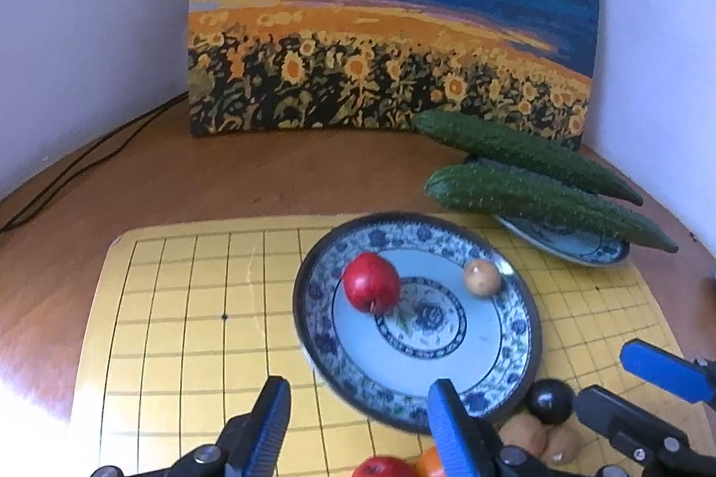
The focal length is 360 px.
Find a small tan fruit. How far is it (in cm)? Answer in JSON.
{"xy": [481, 278], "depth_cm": 20.5}
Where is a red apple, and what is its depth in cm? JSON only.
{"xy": [371, 282], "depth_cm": 18.2}
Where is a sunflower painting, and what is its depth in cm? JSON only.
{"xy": [388, 15], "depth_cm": 27.2}
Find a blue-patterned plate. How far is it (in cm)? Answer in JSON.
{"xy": [511, 356], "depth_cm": 19.3}
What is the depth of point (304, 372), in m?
0.180
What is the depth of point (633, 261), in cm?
28.7
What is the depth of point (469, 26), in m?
0.289
